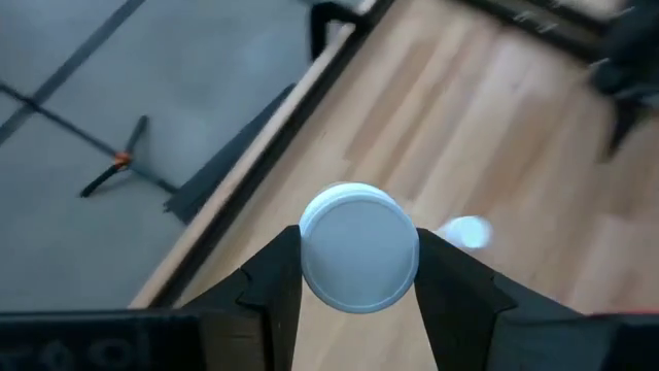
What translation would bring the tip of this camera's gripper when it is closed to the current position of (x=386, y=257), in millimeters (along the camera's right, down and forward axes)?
(6, 1, -14)

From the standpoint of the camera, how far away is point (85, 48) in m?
1.55

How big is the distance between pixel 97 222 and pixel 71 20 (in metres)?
1.04

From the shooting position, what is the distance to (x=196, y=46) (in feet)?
5.07

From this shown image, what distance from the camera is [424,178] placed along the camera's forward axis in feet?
1.48

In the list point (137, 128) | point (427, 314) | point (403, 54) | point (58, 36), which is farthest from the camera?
point (58, 36)

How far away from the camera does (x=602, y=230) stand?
1.414 ft

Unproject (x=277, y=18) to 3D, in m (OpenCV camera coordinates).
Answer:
(-0.262, -0.818, 1.592)

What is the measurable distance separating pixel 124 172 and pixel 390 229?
1546 mm

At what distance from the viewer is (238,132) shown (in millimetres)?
1422

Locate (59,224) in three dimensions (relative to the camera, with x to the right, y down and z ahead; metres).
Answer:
(-1.083, 0.141, 1.308)

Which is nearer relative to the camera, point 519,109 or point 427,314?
point 427,314

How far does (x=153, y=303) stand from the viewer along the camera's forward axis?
0.40m

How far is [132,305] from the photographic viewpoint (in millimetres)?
400

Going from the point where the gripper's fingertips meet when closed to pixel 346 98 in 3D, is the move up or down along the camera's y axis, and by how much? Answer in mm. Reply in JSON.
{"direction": "up", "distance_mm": 150}

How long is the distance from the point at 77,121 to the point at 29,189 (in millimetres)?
336

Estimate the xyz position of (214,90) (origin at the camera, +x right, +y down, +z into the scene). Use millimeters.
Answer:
(-522, -437, 1478)

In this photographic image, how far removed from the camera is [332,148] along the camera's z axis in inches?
18.18

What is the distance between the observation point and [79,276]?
1252mm

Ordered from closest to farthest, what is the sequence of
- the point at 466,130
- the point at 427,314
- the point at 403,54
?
the point at 427,314 → the point at 466,130 → the point at 403,54

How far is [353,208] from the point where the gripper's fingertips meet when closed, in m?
0.02

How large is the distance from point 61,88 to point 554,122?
1.88m

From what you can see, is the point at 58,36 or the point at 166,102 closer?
the point at 166,102

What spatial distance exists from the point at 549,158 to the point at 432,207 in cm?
18.3

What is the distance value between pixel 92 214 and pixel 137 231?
20.4cm

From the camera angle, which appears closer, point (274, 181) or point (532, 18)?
point (274, 181)

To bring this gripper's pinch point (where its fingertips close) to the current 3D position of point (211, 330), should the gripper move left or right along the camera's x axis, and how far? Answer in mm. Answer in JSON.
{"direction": "left", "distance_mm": 25}
